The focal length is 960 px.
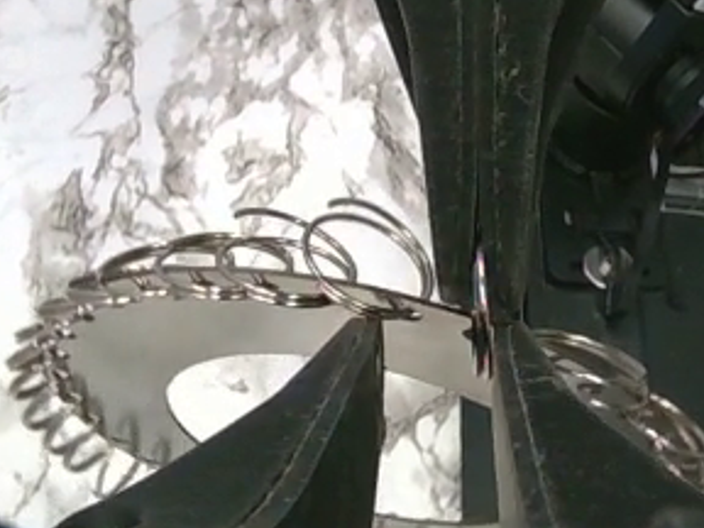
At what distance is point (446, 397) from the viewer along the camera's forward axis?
18.95 inches

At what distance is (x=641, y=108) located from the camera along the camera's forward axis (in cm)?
46.2

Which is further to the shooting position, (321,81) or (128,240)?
(321,81)

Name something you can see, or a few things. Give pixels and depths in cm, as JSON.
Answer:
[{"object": "coil", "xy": [213, 277], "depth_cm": 16.2}]

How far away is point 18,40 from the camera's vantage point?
0.576m

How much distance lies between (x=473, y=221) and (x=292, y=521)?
6.7 centimetres

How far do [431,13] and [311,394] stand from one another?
50mm

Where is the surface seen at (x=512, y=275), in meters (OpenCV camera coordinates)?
(0.023, 0.002, 0.138)

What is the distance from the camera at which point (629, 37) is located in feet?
1.453

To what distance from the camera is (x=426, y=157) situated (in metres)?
0.132

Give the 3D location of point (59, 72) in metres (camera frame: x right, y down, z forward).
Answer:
(-0.165, -0.110, 0.566)

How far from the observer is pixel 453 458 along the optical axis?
0.467 meters

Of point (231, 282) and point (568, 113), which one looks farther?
point (568, 113)

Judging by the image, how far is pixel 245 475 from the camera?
88 millimetres

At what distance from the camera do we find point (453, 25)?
12.2cm

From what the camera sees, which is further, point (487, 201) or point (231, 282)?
point (231, 282)

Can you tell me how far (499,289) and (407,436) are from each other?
34.0 cm

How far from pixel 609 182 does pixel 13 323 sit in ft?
1.066
